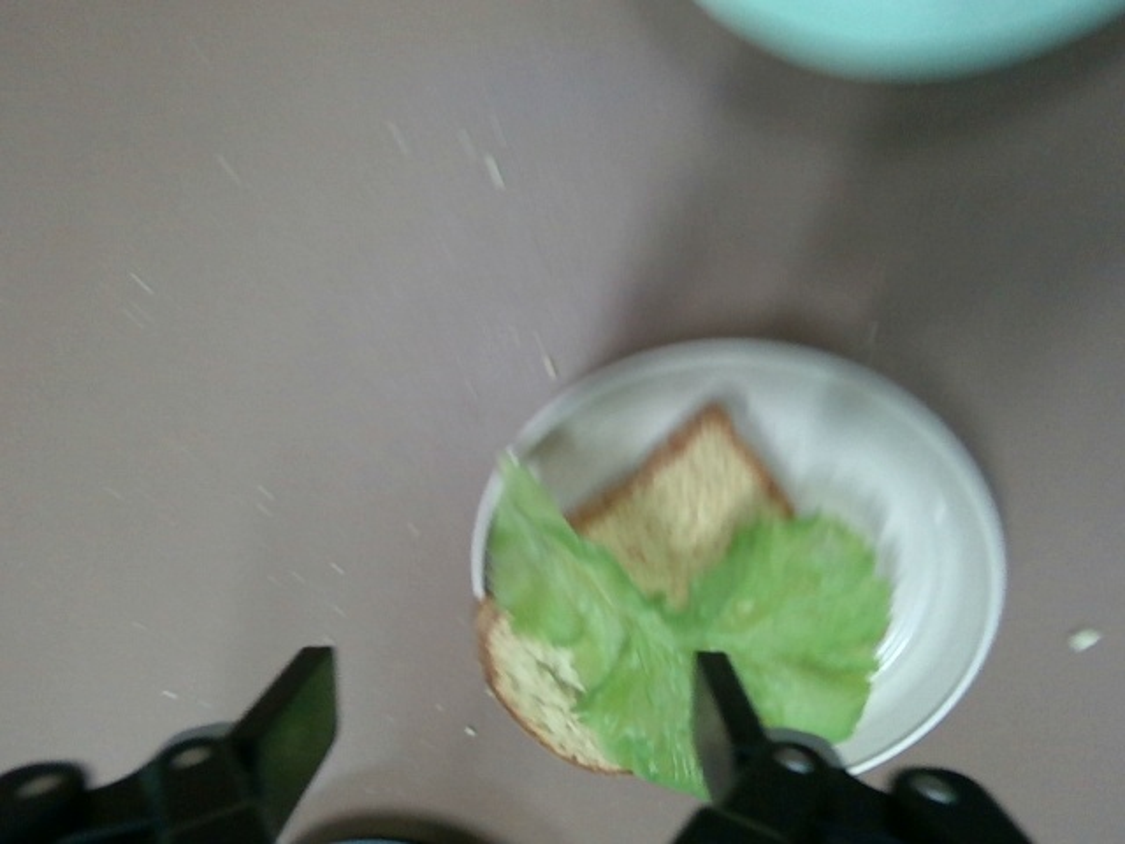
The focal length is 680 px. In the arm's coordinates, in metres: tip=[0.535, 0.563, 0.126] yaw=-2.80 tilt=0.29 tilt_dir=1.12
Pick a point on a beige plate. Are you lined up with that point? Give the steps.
Beige plate: pixel (950, 510)
Where the gripper would land: (597, 482)
Offset right in the picture ≈ 0.132 m
Offset up in the picture ≈ -0.001 m
Picture right, in the arm's axes = (cos(yaw), sin(yaw)) = (cos(-2.80), sin(-2.80)) = (-0.942, -0.335)
Picture up, in the arm's axes = (-sin(yaw), cos(yaw)) = (0.335, -0.942)
Move = offset right × picture right + offset up × picture up = 0.132 × (-0.942, -0.335) + (-0.001) × (0.335, -0.942) = (-0.125, -0.043) m
Goal = tip + move = (0.535, 0.563) + (-0.125, -0.043) = (0.410, 0.520) m
Length of the move = √((-0.125)² + (-0.043)²) = 0.132 m
Lined up (within 0.02 m)? 0.132 ≥ 0.02, so no
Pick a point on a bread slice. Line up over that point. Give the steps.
Bread slice: pixel (695, 502)
Where the gripper would land: (597, 482)
Offset right in the picture ≈ 0.039 m
Offset up in the picture ≈ -0.001 m
Picture right, in the arm's axes = (cos(yaw), sin(yaw)) = (cos(-2.80), sin(-2.80)) = (-0.942, -0.335)
Picture up, in the arm's axes = (-sin(yaw), cos(yaw)) = (0.335, -0.942)
Move = offset right × picture right + offset up × picture up = 0.039 × (-0.942, -0.335) + (-0.001) × (0.335, -0.942) = (-0.037, -0.012) m
Goal = tip + move = (0.535, 0.563) + (-0.037, -0.012) = (0.498, 0.551) m
Length of the move = √((-0.037)² + (-0.012)²) = 0.039 m
Lined up before the move (within 0.02 m)? 0.039 ≥ 0.02, so no
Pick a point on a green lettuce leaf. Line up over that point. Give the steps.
Green lettuce leaf: pixel (774, 616)
Where the gripper would land: (597, 482)
Offset right in the picture ≈ 0.071 m
Offset up in the picture ≈ -0.044 m
Picture right, in the arm's axes = (cos(yaw), sin(yaw)) = (cos(-2.80), sin(-2.80)) = (-0.942, -0.335)
Picture up, in the arm's axes = (-sin(yaw), cos(yaw)) = (0.335, -0.942)
Move = offset right × picture right + offset up × picture up = 0.071 × (-0.942, -0.335) + (-0.044) × (0.335, -0.942) = (-0.082, 0.018) m
Goal = tip + move = (0.535, 0.563) + (-0.082, 0.018) = (0.453, 0.581) m
Length of the move = √((-0.082)² + 0.018²) = 0.084 m
Lined up before the move (within 0.02 m)? 0.084 ≥ 0.02, so no
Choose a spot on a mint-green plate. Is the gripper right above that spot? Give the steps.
Mint-green plate: pixel (897, 27)
Where the gripper would land: (597, 482)
Offset right in the picture ≈ 0.091 m
Offset up in the picture ≈ 0.158 m
Picture right, in the arm's axes = (cos(yaw), sin(yaw)) = (cos(-2.80), sin(-2.80)) = (-0.942, -0.335)
Picture up, in the arm's axes = (-sin(yaw), cos(yaw)) = (0.335, -0.942)
Move = offset right × picture right + offset up × picture up = 0.091 × (-0.942, -0.335) + 0.158 × (0.335, -0.942) = (-0.033, -0.179) m
Goal = tip + move = (0.535, 0.563) + (-0.033, -0.179) = (0.502, 0.384) m
Length of the move = √((-0.033)² + (-0.179)²) = 0.182 m
Lined up (within 0.02 m)? 0.182 ≥ 0.02, so no
